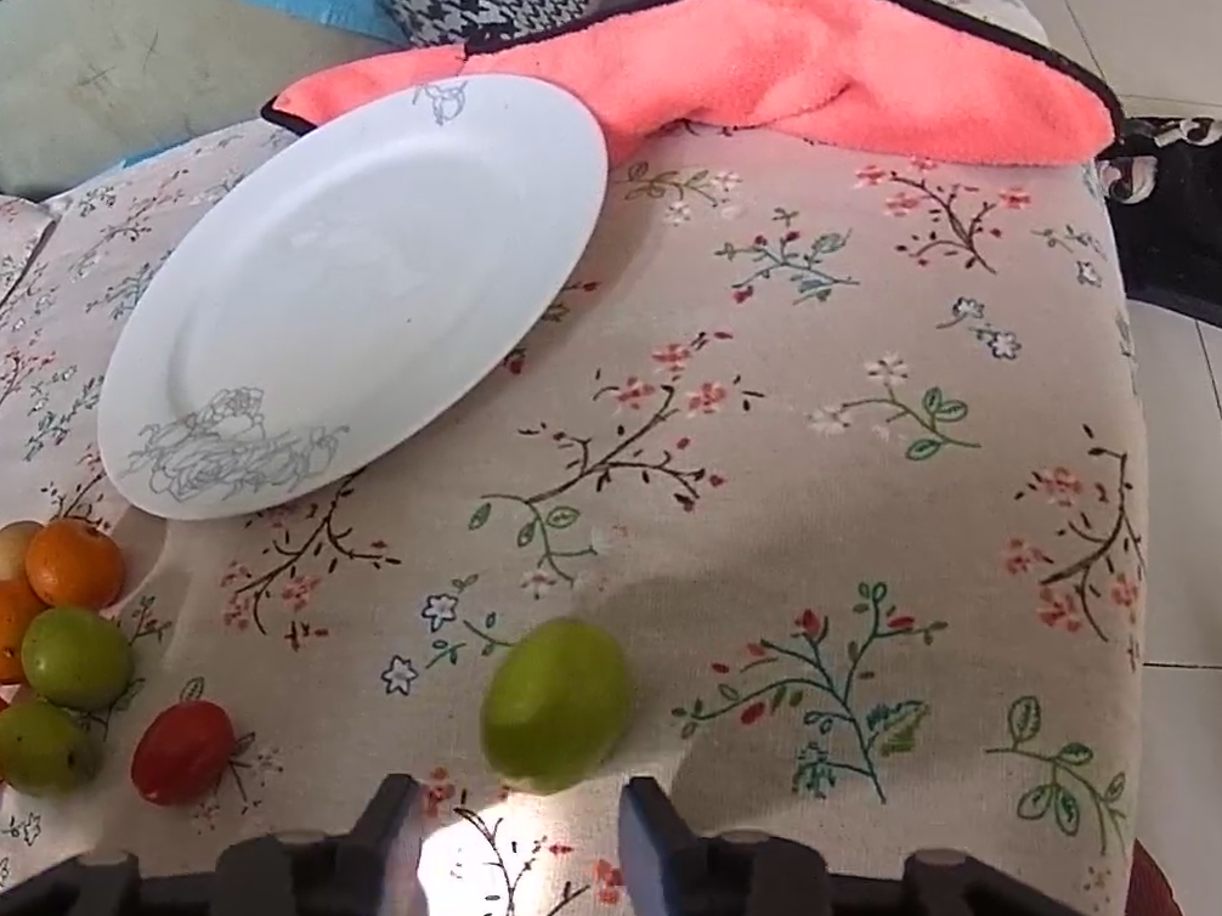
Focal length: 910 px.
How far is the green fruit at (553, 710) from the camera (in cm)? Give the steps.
Actual size ~ 3.5 cm
Opposite edges: (508, 782), (604, 632)
Size in the image = sqrt((604 - 508)**2 + (782 - 632)**2) = 178 px
Depth = focal length * actual size / size in the image = 910 * 3.5 / 178 = 17.9 cm
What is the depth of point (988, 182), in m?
0.229
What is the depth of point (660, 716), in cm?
18.7
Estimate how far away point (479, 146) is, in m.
0.297
